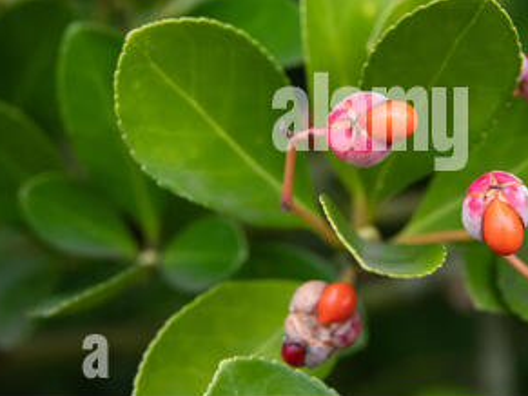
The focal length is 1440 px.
What's the depth to the red berry at (501, 227), in cm? Round it. Just the number.
18

Would a 2 cm slot accommodate the split fruit capsule at (369, 128) widthwise?
Yes

